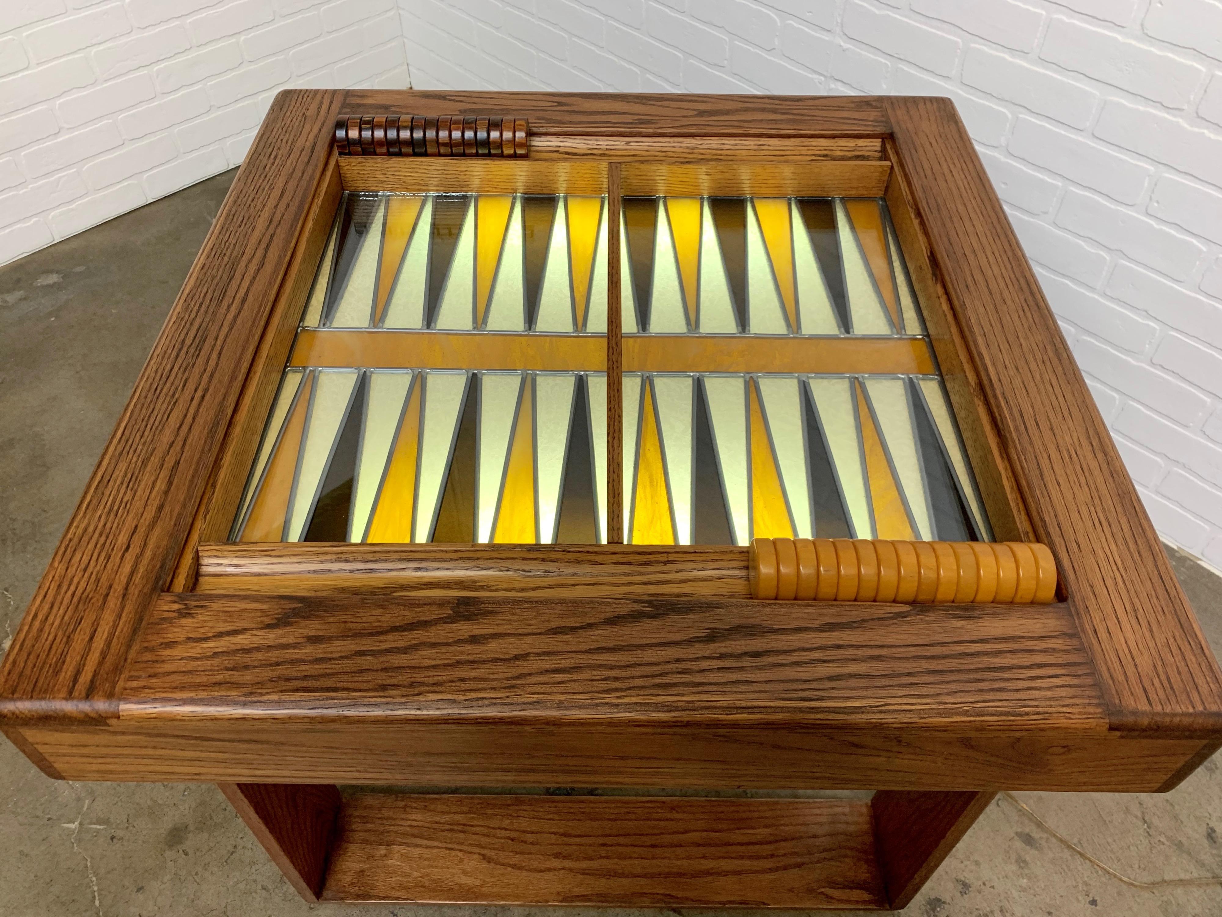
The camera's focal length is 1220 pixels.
Can you tell how much farther the camera is from the lower wooden shelf at (604, 852) than from the yellow glass triangle at (279, 475) (cm)? Answer: 25.9 centimeters.
Can you tell how much farther the camera is from the recessed glass inset at (526, 377) than from the spot at pixel (1043, 765) (cm)? Answer: 22.3 centimeters.
Can you tell how much farther the camera is from the spot at pixel (1012, 93) than from the spot at pixel (956, 204) (cm)? Answer: 30.7 centimeters.
Give the depth of the spot at pixel (547, 418) relative to the camera. I need it in cm. Answer: 100.0 centimeters.
